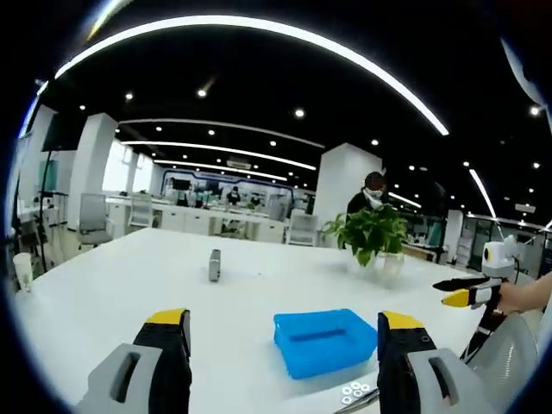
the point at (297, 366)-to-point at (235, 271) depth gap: 41 cm
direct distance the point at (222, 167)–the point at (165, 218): 329 cm
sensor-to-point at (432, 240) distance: 129 cm
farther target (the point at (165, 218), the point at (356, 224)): the point at (165, 218)
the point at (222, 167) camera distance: 512 cm
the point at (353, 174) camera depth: 324 cm
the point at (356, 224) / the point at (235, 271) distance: 51 cm
